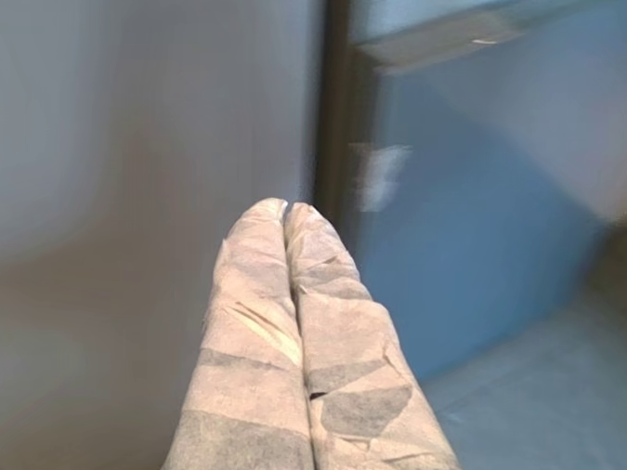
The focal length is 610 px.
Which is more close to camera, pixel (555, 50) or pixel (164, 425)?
pixel (555, 50)

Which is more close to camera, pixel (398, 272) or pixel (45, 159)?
pixel (45, 159)

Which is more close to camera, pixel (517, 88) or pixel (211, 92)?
pixel (211, 92)

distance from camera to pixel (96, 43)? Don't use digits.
fifty-two centimetres

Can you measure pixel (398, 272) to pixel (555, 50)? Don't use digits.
thirty-five centimetres

